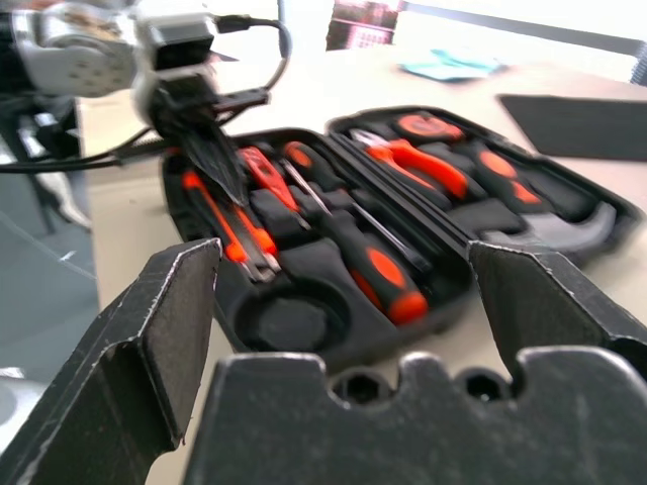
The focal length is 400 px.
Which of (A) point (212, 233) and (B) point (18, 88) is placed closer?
(A) point (212, 233)

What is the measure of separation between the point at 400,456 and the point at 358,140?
34.7 cm

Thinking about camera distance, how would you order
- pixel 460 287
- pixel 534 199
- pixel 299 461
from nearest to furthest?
pixel 299 461 → pixel 460 287 → pixel 534 199

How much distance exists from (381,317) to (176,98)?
20.0 centimetres

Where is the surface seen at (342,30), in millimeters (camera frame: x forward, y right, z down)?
(1166, 63, -604)

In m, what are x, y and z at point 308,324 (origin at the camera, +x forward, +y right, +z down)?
(0.205, -0.006, 0.044)

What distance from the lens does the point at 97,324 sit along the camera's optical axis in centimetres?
6.1

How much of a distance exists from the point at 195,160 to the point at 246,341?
0.152 metres

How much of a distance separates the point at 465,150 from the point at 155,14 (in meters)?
0.259

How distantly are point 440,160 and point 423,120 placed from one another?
0.093 m

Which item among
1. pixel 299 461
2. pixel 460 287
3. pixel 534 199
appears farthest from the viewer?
pixel 534 199

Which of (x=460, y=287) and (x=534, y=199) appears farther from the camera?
(x=534, y=199)

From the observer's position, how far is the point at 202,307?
0.288ft

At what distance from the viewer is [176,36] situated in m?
0.239

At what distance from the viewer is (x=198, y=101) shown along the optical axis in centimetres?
27.9

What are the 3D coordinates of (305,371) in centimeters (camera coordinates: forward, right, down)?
(4.9, -0.2, 1.6)

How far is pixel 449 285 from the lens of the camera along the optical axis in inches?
9.04

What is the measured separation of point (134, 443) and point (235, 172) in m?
0.237

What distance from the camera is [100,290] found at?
248mm

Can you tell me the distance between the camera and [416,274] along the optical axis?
0.785 feet

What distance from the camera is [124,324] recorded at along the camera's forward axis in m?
0.061

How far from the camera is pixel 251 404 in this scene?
4.4 centimetres

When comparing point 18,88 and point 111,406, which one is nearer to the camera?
point 111,406
